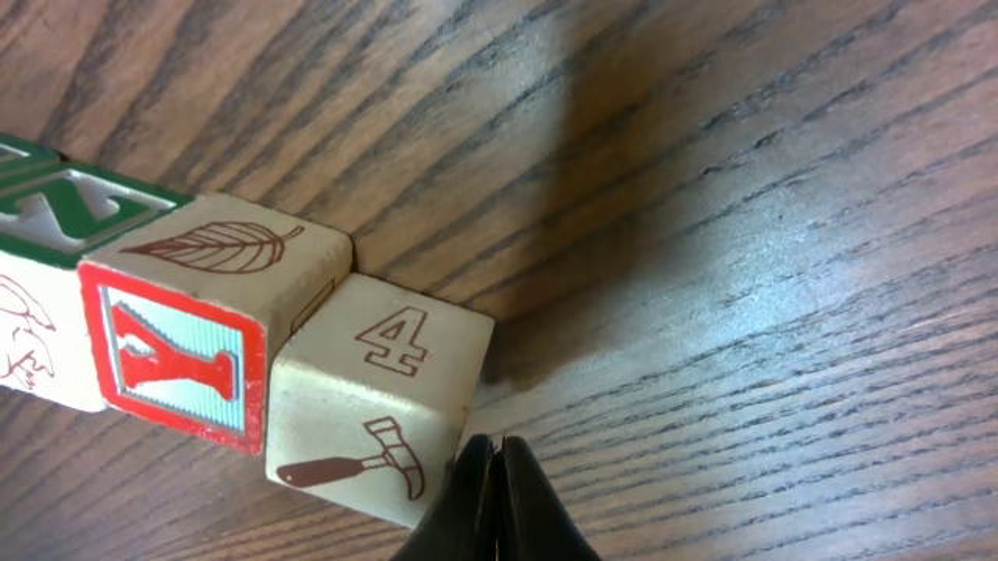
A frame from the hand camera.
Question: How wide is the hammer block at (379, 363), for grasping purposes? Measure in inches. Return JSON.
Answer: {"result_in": 1.2}

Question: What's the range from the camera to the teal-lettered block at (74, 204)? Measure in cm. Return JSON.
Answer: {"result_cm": 8.8}

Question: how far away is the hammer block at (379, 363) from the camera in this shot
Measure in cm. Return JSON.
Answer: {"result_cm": 8.0}

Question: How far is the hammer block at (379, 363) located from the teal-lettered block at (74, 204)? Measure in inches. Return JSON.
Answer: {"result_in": 2.5}

